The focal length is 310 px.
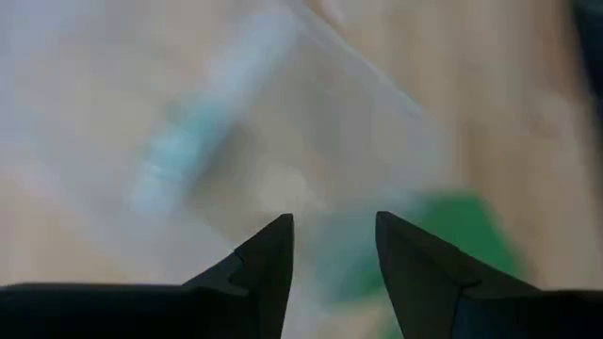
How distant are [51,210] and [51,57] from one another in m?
0.163

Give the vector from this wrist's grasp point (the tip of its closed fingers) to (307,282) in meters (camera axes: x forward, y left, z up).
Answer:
(0.207, 0.006, -0.095)

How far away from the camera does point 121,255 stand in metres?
0.302

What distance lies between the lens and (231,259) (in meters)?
0.069

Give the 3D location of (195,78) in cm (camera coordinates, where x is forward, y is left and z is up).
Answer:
(33.6, 11.9, 10.3)

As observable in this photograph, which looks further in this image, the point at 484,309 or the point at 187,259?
the point at 187,259

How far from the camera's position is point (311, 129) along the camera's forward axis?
13.42 inches

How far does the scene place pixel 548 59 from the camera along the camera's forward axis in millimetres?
387

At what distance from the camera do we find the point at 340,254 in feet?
1.063

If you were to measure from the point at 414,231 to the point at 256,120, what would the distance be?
0.896ft

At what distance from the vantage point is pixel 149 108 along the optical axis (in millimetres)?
326

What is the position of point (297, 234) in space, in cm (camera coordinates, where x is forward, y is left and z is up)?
(32.3, 0.7, -6.6)

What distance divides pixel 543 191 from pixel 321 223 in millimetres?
270

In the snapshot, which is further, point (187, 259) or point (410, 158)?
point (410, 158)

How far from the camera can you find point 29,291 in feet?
0.115

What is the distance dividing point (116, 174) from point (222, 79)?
0.492 feet

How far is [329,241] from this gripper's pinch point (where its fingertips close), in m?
0.223

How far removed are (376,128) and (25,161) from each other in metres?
0.369

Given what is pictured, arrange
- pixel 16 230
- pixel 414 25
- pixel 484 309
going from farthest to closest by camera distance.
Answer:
pixel 414 25 → pixel 16 230 → pixel 484 309

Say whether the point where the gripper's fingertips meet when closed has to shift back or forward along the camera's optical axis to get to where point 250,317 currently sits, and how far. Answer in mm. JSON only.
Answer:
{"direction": "back", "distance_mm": 56}

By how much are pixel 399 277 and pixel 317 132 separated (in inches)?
10.55

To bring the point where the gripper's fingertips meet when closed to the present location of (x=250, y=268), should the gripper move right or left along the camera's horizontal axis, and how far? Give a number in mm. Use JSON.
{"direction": "left", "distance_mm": 21}

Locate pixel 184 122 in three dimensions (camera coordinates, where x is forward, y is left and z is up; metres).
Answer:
(0.327, 0.128, 0.053)

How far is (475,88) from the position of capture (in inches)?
14.56

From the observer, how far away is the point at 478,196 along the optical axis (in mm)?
350

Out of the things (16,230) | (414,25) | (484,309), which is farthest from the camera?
(414,25)
